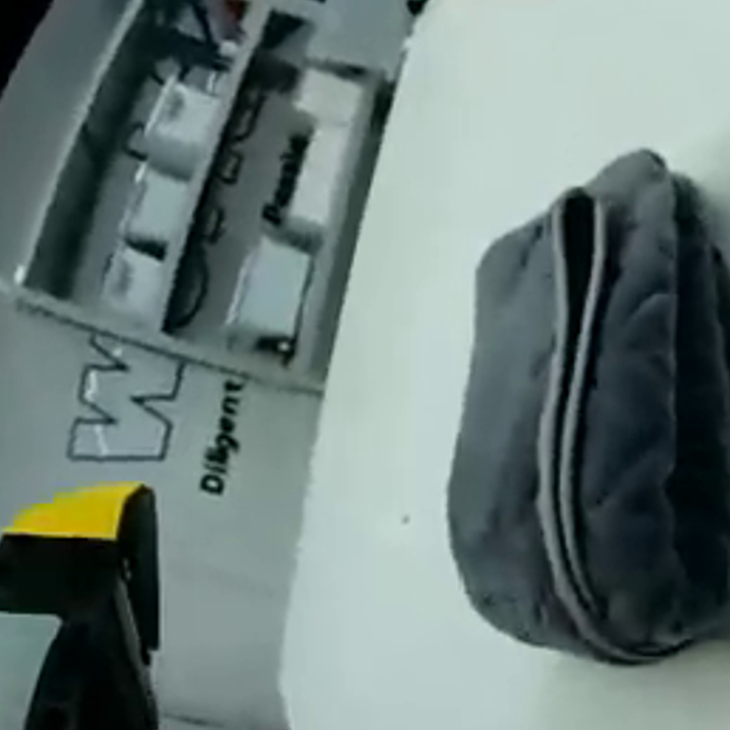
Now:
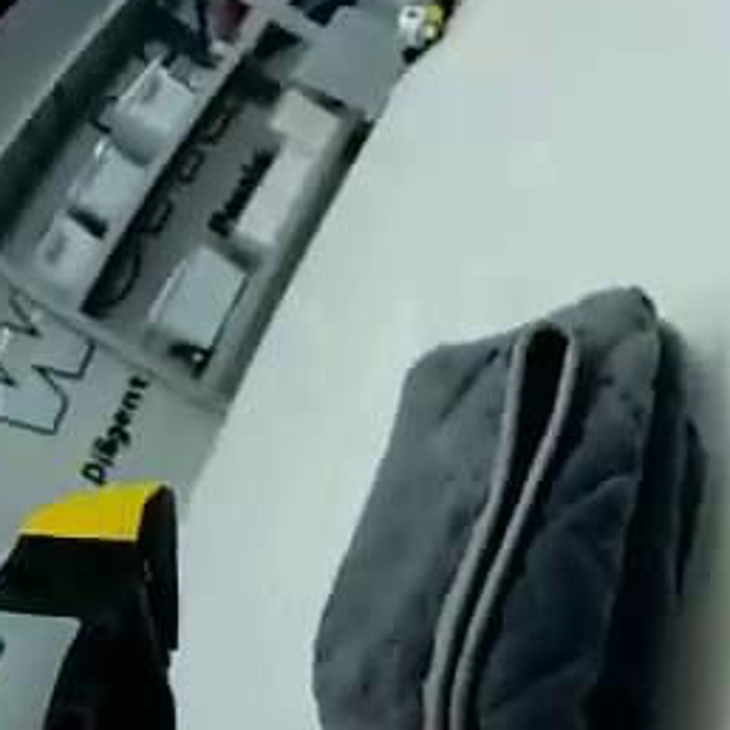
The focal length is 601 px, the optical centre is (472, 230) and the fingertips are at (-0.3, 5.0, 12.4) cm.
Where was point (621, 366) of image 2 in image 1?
[643, 212]
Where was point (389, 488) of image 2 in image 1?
[482, 361]
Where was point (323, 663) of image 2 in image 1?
[457, 531]
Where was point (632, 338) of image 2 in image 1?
[649, 188]
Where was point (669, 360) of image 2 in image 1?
[684, 200]
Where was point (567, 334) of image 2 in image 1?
[593, 196]
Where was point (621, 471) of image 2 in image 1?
[658, 290]
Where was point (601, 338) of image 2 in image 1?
[623, 194]
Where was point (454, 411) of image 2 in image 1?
[518, 286]
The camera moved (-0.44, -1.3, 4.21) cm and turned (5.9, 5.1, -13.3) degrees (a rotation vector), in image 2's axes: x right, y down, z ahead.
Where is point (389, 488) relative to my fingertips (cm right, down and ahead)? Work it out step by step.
Match in image 1: (482, 361)
Lens distortion: too large to triangulate
Estimated depth ≈ 19.8 cm
Right of the camera ≈ -3.0 cm
Down from the camera ≈ 9.2 cm
From the fingertips = (right, down, depth) − fingertips = (-3.0, 9.2, 19.8) − (-0.3, 5.0, 12.4) = (-2.7, 4.2, 7.4) cm
Between the fingers? no
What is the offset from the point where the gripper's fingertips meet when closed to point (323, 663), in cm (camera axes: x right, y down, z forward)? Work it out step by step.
Match in image 1: (457, 531)
Lens distortion: too large to triangulate
Estimated depth ≈ 15.8 cm
Right of the camera ≈ -5.0 cm
Down from the camera ≈ 14.5 cm
From the fingertips = (right, down, depth) − fingertips = (-5.0, 14.5, 15.8) − (-0.3, 5.0, 12.4) = (-4.7, 9.5, 3.4) cm
Between the fingers? no
